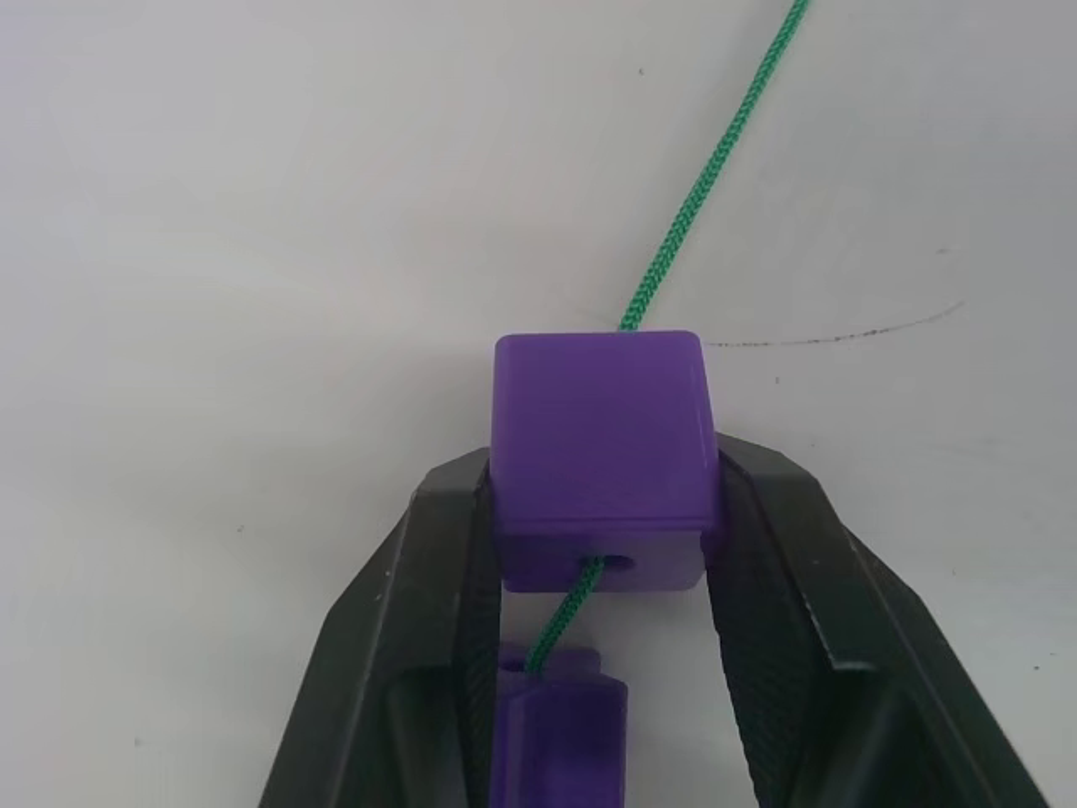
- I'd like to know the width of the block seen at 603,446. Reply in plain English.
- Looks like 0.028 m.
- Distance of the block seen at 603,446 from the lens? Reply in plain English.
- Roughly 0.083 m from the viewpoint.
